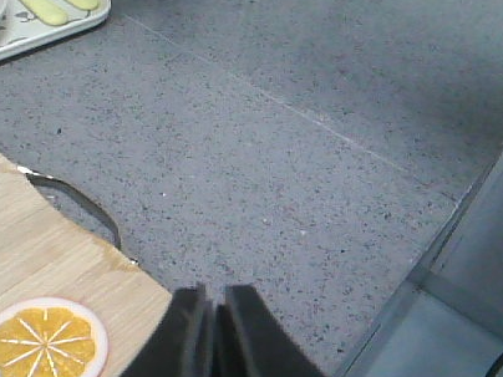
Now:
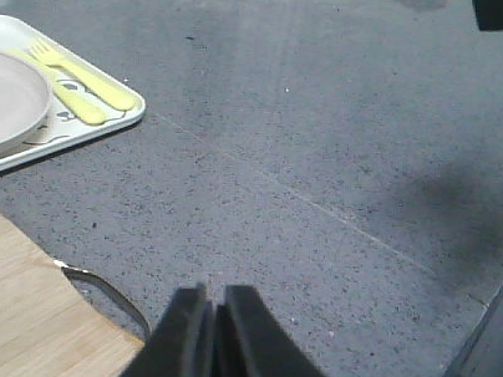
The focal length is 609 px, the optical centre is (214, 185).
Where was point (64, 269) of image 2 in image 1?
[28, 175]
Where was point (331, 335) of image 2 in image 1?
[303, 234]
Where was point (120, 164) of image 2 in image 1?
[85, 68]
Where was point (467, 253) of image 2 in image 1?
[441, 152]
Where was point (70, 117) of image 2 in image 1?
[30, 18]
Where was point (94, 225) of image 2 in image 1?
[59, 131]
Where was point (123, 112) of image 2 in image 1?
[87, 12]
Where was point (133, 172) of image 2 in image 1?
[99, 75]
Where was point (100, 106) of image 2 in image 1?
[61, 6]
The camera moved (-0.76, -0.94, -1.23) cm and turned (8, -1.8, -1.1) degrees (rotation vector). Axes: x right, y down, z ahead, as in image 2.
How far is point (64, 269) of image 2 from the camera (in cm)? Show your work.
In image 1: (28, 175)
Lens distortion: small
Without the rotation = (28, 175) rotated by (-8, 1.8, 1.1) degrees = (47, 257)
Disparity in x = 47 - 64 = -17 px
Pixels from centre = 47 - 214 = -167 px
Depth = (focal length · move right - pixels from centre · move ahead) / disparity = (609 · (-0.76) - (-167) · (-1.23)) / (-17) = (-462.84 - 205.41) / (-17) = -668.25 / (-17) = 39.3 cm
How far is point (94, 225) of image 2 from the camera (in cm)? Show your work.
In image 1: (59, 131)
Lens distortion: small
Without the rotation = (59, 131) rotated by (-8, 1.8, 1.1) degrees = (80, 214)
Disparity in x = 80 - 94 = -14 px
Pixels from centre = 80 - 214 = -134 px
Depth = (focal length · move right - pixels from centre · move ahead) / disparity = (609 · (-0.76) - (-134) · (-1.23)) / (-14) = (-462.84 - 164.82) / (-14) = -627.66 / (-14) = 44.8 cm
